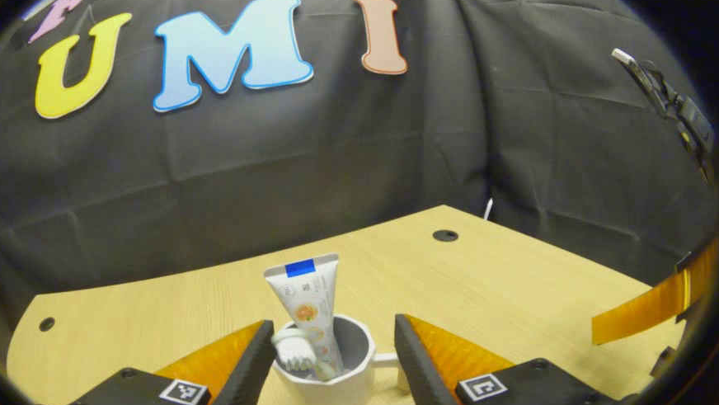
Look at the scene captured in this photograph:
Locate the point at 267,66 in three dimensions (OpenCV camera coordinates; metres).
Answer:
(-0.201, -0.360, 0.506)

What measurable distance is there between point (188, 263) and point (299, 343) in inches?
21.84

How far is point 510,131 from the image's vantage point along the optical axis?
0.707 meters

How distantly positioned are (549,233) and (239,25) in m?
1.067

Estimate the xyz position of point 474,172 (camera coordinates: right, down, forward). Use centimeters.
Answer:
(38.9, -11.5, 82.6)

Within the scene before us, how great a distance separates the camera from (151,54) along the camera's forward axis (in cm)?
38.1

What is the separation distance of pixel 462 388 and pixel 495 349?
0.275 m

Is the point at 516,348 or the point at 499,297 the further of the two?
the point at 499,297

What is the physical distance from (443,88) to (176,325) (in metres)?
0.922

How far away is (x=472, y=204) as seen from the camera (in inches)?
33.57

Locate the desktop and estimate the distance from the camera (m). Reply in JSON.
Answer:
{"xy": [505, 296], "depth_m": 0.350}

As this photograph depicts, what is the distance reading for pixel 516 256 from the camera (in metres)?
0.451

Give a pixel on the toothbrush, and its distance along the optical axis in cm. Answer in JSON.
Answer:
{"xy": [297, 355], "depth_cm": 11.5}

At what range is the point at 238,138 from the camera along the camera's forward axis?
1.715ft

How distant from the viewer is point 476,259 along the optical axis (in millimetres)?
463

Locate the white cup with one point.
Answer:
(332, 391)

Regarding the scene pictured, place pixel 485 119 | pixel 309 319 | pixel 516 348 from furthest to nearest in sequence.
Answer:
pixel 485 119 → pixel 516 348 → pixel 309 319

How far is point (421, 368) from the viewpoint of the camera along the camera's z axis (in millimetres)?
85

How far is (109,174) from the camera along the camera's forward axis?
0.396m

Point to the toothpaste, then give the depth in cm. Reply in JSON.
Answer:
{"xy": [306, 305], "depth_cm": 16.1}
